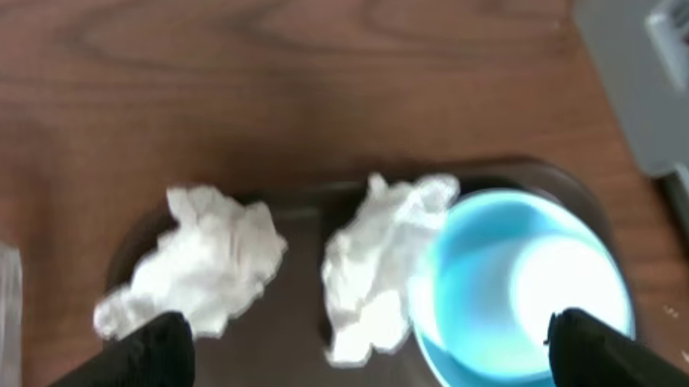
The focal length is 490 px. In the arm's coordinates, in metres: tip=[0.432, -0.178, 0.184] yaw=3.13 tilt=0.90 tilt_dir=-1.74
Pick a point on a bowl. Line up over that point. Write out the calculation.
Bowl: at (521, 298)
Where the gripper would land: (299, 368)
Gap right in the picture ≈ 0.088 m
Gap up in the picture ≈ 0.026 m
Picture right, in the arm's axes = (cos(yaw), sin(yaw)) = (cos(3.13), sin(3.13)) = (-1.000, 0.012)
Picture up, in the arm's axes = (-sin(yaw), cos(yaw)) = (-0.012, -1.000)
Move = gap right × picture right + gap up × picture up = 0.088 × (-1.000, 0.012) + 0.026 × (-0.012, -1.000) = (-0.088, -0.025) m
Target = tip + move = (0.432, -0.178) + (-0.088, -0.025) = (0.344, -0.203) m
Length of the move = √((-0.088)² + (-0.025)²) = 0.091 m
Already lined up (within 0.02 m)? 0.091 ≥ 0.02, so no
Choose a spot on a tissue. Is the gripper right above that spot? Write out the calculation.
Tissue: at (204, 268)
Where the gripper would land: (299, 368)
Gap right in the picture ≈ -0.052 m
Gap up in the picture ≈ 0.043 m
Picture right, in the arm's axes = (cos(yaw), sin(yaw)) = (cos(3.13), sin(3.13)) = (-1.000, 0.012)
Picture up, in the arm's axes = (-sin(yaw), cos(yaw)) = (-0.012, -1.000)
Move = gap right × picture right + gap up × picture up = -0.052 × (-1.000, 0.012) + 0.043 × (-0.012, -1.000) = (0.051, -0.044) m
Target = tip + move = (0.432, -0.178) + (0.051, -0.044) = (0.483, -0.222) m
Length of the move = √(0.051² + (-0.044)²) = 0.067 m
Lined up (within 0.02 m)? 0.067 ≥ 0.02, so no
